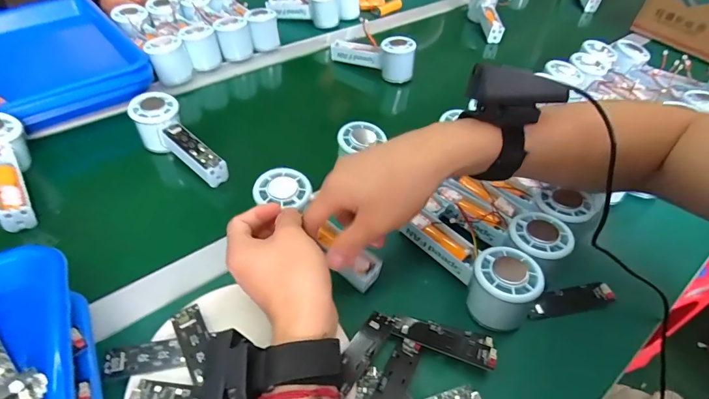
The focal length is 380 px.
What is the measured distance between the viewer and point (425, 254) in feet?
1.314

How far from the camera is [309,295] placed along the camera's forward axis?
0.263 meters

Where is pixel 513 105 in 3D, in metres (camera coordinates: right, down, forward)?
(0.118, -0.069, 0.280)

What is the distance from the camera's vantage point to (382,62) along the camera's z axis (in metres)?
0.646

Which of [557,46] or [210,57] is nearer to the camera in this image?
[210,57]

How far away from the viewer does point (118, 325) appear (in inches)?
13.66

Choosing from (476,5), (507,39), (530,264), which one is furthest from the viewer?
(507,39)

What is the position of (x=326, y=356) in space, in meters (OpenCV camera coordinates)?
(-0.018, 0.102, 0.246)

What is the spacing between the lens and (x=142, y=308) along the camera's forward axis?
0.363 m

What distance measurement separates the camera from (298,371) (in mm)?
230

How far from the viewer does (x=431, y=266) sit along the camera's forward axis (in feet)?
1.286

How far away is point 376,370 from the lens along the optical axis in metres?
0.318

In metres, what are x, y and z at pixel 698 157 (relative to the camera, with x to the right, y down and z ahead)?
(0.286, -0.035, 0.314)

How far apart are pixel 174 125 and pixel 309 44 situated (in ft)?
1.149

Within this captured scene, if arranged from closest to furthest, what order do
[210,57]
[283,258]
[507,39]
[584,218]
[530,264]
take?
1. [283,258]
2. [530,264]
3. [584,218]
4. [210,57]
5. [507,39]

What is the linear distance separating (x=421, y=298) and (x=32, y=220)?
0.423 m

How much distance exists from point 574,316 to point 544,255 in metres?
0.078

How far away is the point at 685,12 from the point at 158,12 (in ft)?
3.321

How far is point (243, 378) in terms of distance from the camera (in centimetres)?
24.4

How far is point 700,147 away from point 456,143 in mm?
212

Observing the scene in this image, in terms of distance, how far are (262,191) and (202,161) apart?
11.7 centimetres

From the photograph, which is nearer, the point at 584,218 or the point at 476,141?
the point at 476,141

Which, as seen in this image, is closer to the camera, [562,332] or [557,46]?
[562,332]
